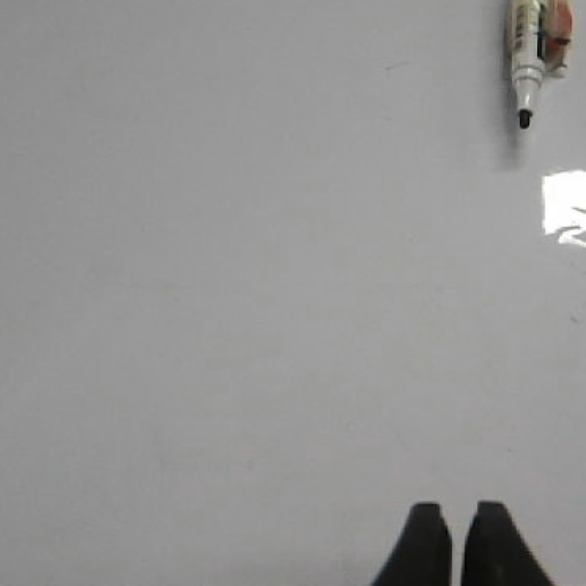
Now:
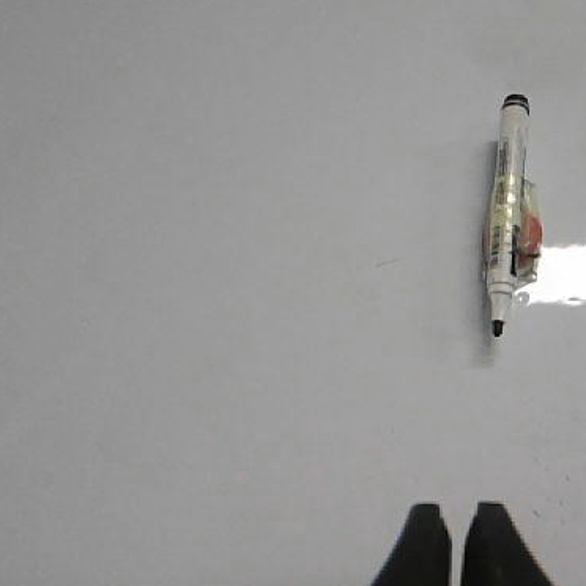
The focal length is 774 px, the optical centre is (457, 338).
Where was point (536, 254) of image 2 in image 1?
[566, 40]
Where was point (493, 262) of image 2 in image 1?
[517, 46]
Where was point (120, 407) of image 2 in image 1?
[109, 226]
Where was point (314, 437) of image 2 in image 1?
[323, 250]
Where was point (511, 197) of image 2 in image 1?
out of view
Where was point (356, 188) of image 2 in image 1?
out of view
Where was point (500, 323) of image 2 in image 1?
[527, 114]
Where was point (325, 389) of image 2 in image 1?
[333, 200]
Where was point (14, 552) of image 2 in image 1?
[2, 378]
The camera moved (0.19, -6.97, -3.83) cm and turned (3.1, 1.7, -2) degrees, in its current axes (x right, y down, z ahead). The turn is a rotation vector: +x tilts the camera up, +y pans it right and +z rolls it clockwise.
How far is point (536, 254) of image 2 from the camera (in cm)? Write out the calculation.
Same point in image 1: (566, 40)
Lens distortion: small
With the camera's turn undone = (566, 40) rotated by (-3.1, -1.7, 2) degrees = (550, 92)
Shift in y = 92 - 254 = -162 px
Pixels from centre = 92 - 338 = -246 px
Depth = (focal length * move down - pixels from centre * move ahead) / shift = (774 * (-6.97) - (-246) * (-3.83)) / (-162) = (-5394.78 - 942.18) / (-162) = -6336.96 / (-162) = 39.1 cm
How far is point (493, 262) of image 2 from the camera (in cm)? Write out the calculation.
Same point in image 1: (517, 46)
Lens distortion: small
With the camera's turn undone = (517, 46) rotated by (-3.1, -1.7, 2) degrees = (502, 95)
Shift in y = 95 - 262 = -167 px
Pixels from centre = 95 - 338 = -243 px
Depth = (focal length * move down - pixels from centre * move ahead) / shift = (774 * (-6.97) - (-243) * (-3.83)) / (-167) = (-5394.78 - 930.69) / (-167) = -6325.47 / (-167) = 37.9 cm
